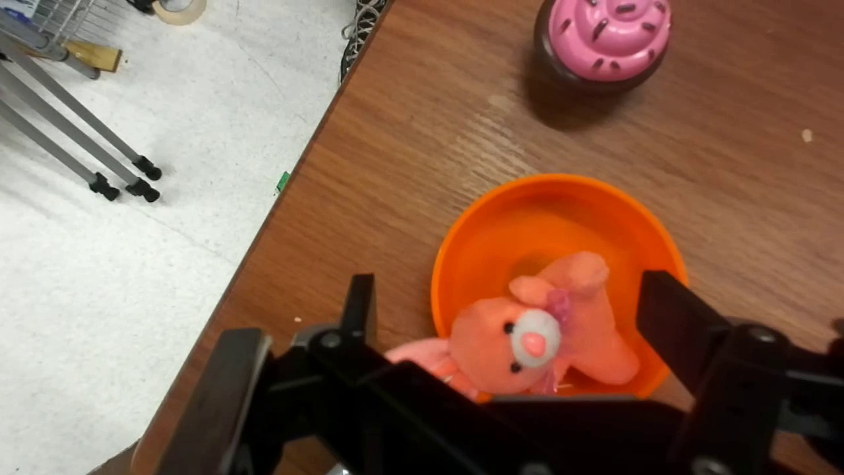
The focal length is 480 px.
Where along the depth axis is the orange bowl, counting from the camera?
19.9 centimeters

